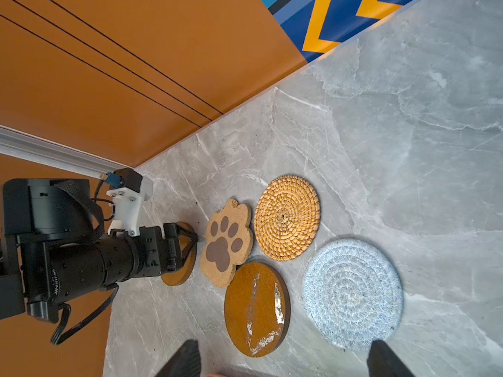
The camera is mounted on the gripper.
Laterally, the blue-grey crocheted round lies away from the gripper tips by 0.070 m to the right.
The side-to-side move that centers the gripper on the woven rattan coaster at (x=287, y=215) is 0.003 m to the right.
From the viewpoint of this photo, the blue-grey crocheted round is 0.254 m away.
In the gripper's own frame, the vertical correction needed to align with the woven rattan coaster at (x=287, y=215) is 0.064 m down.
